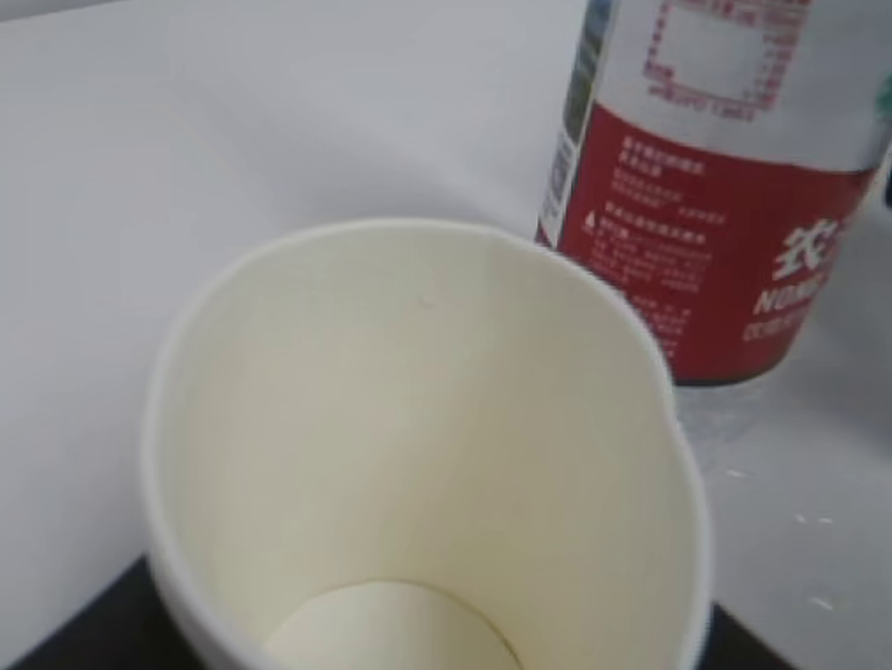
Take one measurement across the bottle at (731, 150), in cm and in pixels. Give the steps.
True size ≈ 5.5 cm
Edge pixels: (563, 113), (871, 182)
Size in the image = √((871 − 563)² + (182 − 113)²) = 316 px
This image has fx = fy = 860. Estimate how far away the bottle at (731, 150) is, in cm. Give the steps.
Depth = focal length × true size / size in the image = 860 × 5.5 / 316 = 15.0 cm
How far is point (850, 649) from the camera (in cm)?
16.9
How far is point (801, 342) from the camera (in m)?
0.242
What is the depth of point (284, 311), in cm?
11.6
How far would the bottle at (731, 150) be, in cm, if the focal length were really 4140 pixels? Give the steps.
Depth = focal length × true size / size in the image = 4140 × 5.5 / 316 = 72.1 cm
